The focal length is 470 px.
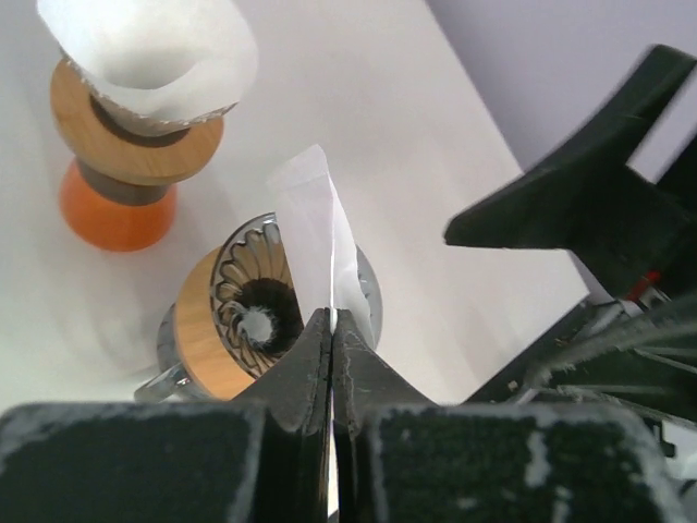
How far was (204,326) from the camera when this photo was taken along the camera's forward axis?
291mm

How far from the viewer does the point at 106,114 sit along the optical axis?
0.882 ft

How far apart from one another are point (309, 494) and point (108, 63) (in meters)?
0.248

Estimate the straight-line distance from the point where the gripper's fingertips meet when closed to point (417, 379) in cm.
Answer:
37.2

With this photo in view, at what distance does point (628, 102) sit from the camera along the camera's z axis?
203 mm

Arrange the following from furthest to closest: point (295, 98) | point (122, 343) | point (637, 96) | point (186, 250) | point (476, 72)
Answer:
point (476, 72)
point (295, 98)
point (186, 250)
point (122, 343)
point (637, 96)

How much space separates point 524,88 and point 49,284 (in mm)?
699

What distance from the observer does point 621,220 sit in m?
0.222

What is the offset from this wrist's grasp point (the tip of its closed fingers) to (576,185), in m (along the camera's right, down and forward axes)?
(0.110, -0.053, 0.067)

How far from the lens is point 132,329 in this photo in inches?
14.52

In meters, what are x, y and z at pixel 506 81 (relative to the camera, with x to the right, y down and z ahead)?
(0.254, -0.289, 0.754)

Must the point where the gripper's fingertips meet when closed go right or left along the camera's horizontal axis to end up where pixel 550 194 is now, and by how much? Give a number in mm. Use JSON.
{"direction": "right", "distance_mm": 97}

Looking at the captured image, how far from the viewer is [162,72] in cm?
24.9

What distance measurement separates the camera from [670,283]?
212 millimetres

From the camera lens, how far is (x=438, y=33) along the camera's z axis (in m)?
0.742

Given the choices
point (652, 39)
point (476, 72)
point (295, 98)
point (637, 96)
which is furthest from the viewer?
point (476, 72)

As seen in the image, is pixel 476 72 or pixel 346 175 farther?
pixel 476 72

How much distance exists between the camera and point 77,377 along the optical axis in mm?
338

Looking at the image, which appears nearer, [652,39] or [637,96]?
[637,96]

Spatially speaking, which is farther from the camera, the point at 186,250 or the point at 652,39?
the point at 652,39

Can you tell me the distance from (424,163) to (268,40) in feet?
0.802

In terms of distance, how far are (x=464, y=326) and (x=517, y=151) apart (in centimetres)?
36.5

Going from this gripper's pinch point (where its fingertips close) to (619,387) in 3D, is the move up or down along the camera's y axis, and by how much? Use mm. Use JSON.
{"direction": "down", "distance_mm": 26}

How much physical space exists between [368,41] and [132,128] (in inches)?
18.42

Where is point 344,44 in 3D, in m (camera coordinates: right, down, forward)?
(-0.005, -0.288, 0.618)

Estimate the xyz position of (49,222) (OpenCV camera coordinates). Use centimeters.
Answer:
(-23.7, -3.1, 36.3)

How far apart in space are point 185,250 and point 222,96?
0.203 m
